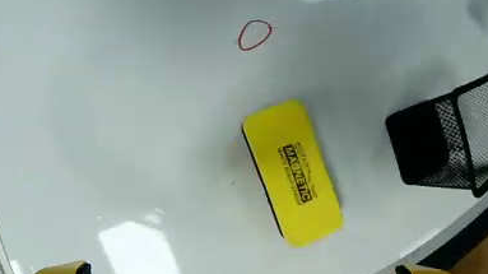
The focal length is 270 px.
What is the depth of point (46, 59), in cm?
21.6
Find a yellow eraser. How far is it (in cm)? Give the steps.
Position in the image: (278, 133)
Edge pixels: (269, 107), (318, 238)
Size in the image = √((318 − 269)² + (238 − 107)²) = 140 px
True size ≈ 10.8 cm
Depth = focal length × true size / size in the image = 270 × 10.8 / 140 = 20.8 cm
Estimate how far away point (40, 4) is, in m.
0.218
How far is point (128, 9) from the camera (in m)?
0.224
